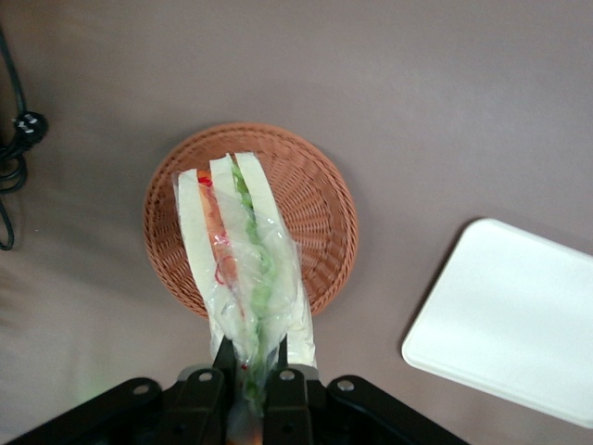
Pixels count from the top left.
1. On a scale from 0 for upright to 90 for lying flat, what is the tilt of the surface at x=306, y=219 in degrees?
88
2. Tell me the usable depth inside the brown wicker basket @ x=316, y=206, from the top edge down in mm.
44
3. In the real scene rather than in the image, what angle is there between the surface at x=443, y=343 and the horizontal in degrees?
1
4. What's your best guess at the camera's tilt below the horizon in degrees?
73
